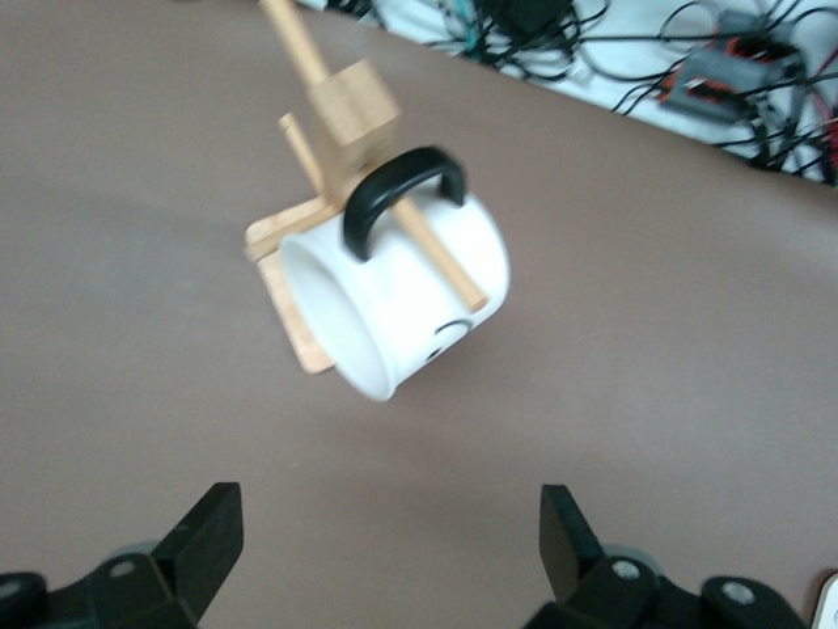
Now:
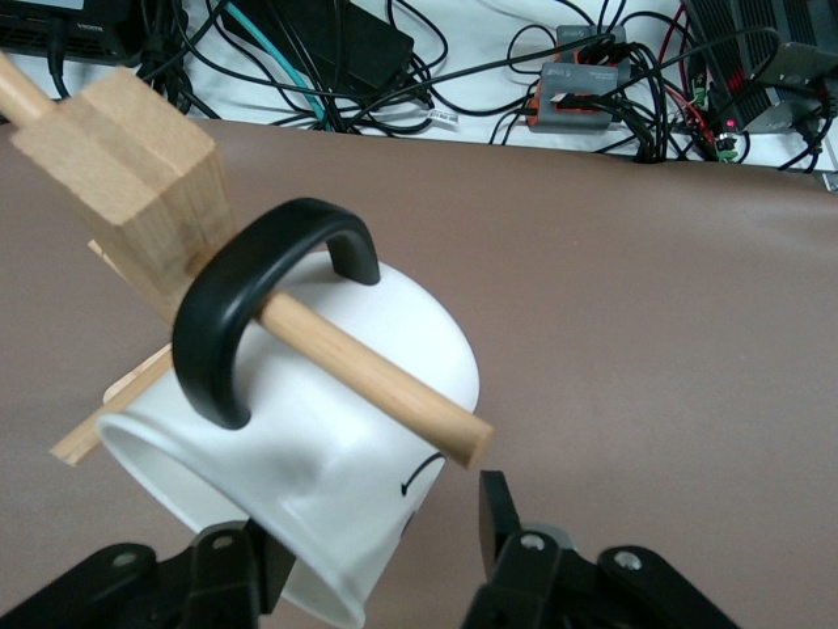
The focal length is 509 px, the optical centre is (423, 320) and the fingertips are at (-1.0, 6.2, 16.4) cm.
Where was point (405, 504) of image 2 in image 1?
[434, 340]
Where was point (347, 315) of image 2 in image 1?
[436, 219]
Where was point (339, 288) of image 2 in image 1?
[438, 202]
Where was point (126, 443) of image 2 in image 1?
[296, 254]
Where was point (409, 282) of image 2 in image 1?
[483, 210]
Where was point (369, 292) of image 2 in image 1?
[454, 210]
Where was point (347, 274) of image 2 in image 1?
[447, 194]
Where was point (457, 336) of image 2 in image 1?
[502, 252]
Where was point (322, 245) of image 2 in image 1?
[438, 176]
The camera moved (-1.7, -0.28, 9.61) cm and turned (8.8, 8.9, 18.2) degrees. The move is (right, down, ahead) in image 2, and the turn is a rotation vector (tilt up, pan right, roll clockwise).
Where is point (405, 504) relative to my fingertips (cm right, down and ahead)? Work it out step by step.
Same point in image 1: (434, 340)
Lens distortion: small
Corrected for the turn = (434, 340) rotated by (-8.8, -8.9, -18.2) degrees = (374, 427)
Parallax in y = 427 − 504 = -77 px
Pixels from centre = 427 − 320 = 107 px
Depth = (focal length × move down − pixels from centre × move ahead) ÷ parallax = (509 × (-0.28) − 107 × 9.61) ÷ (-77) = (-142.52 − 1028.27) ÷ (-77) = -1170.79 ÷ (-77) = 15.2 cm
Right of the camera = (x − centre x) × depth ÷ focal length = (405 − 423) × 15.2 ÷ 509 = -0.5 cm
Down from the camera = (y − centre y) × depth ÷ focal length = (504 − 320) × 15.2 ÷ 509 = 5.5 cm
Offset = (right, down, depth) − fingertips = (-0.5, 5.5, 15.2) − (-1.0, 6.2, 16.4) = (0.5, -0.7, -1.2) cm
If I closed now, would that point be between the fingertips? yes
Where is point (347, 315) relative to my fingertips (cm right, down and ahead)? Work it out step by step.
Same point in image 1: (436, 219)
Lens distortion: small
Corrected for the turn = (436, 219) rotated by (-8.8, -8.9, -18.2) degrees = (338, 310)
Parallax in x = 338 − 347 = -9 px, too small to triangulate
Depth ≈ 14.5 cm
Right of the camera = (x − centre x) × depth ÷ focal length = (347 − 423) × 14.5 ÷ 509 = -2.2 cm
Down from the camera = (y − centre y) × depth ÷ focal length = (315 − 320) × 14.5 ÷ 509 = -0.1 cm
Offset = (right, down, depth) − fingertips = (-2.2, -0.1, 14.5) − (-1.0, 6.2, 16.4) = (-1.2, -6.3, -1.9) cm
If I closed now, would that point be between the fingertips? no
